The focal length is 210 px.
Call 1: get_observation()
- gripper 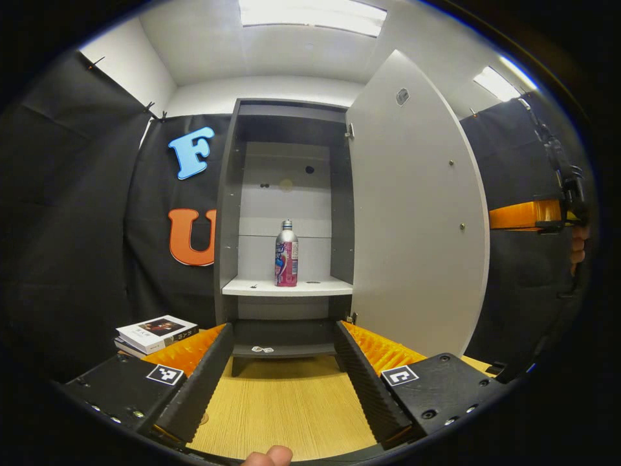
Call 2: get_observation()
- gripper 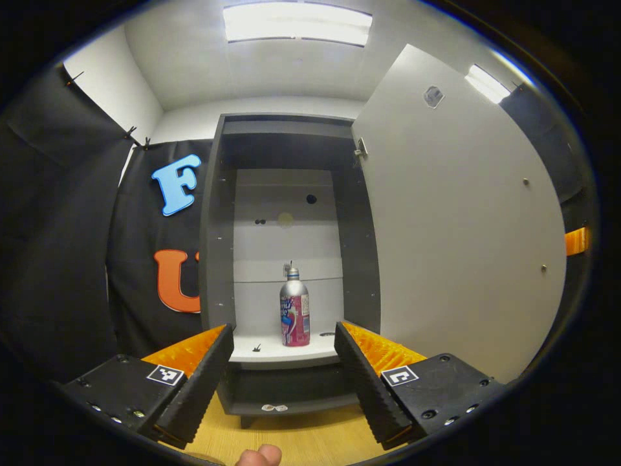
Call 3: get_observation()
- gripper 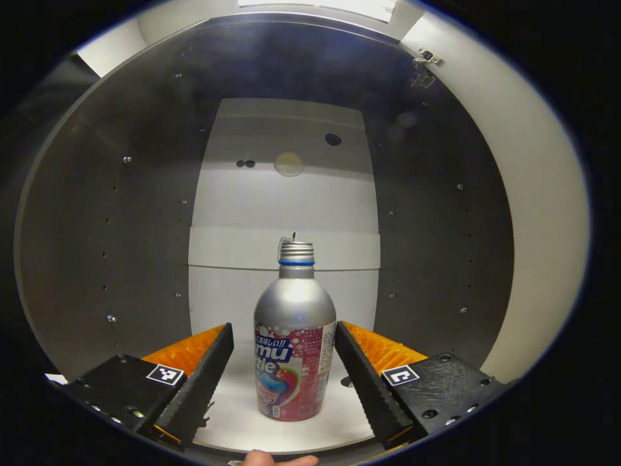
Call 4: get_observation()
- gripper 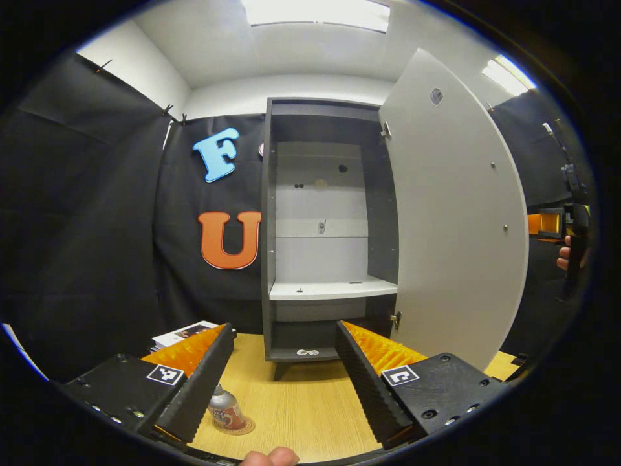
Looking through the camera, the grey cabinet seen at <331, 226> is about 78 centimetres away.
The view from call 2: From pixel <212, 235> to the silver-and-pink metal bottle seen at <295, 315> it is 26 centimetres.
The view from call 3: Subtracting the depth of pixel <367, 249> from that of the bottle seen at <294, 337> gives -26 centimetres.
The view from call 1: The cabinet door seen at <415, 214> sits 31 centimetres from the camera.
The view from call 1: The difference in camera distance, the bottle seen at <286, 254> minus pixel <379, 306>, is 16 centimetres.
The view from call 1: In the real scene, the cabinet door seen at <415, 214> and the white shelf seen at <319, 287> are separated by 34 centimetres, point to point.
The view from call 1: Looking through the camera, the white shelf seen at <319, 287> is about 54 centimetres away.
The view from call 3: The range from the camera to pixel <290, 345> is 12 centimetres.
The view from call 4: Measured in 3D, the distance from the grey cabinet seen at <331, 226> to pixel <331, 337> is 45 centimetres.
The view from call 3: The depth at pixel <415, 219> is 28 centimetres.
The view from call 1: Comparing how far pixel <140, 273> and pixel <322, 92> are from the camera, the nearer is pixel <140, 273>.
